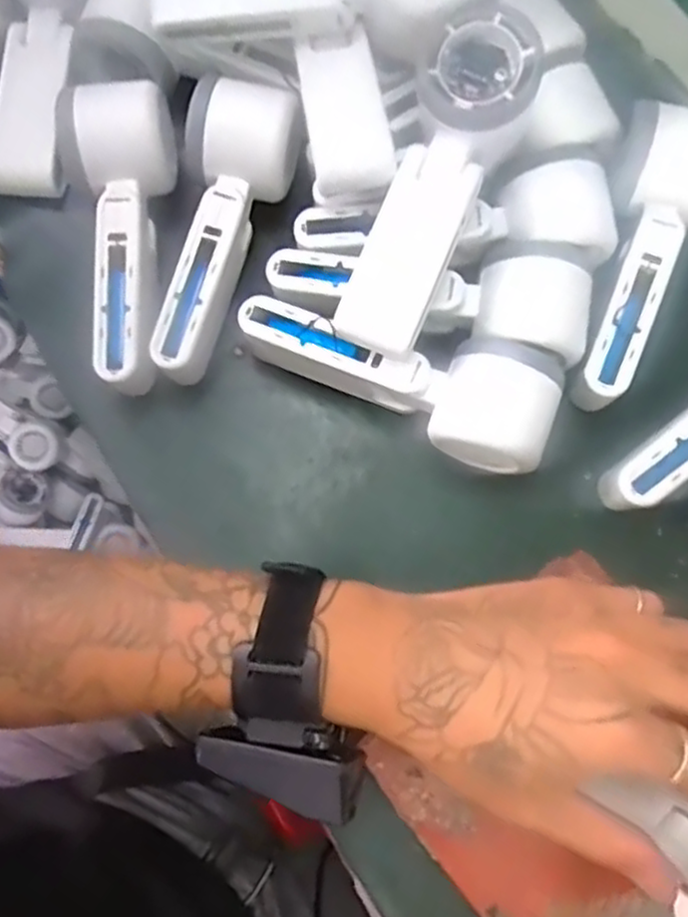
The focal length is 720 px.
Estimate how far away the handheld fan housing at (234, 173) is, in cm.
38.8
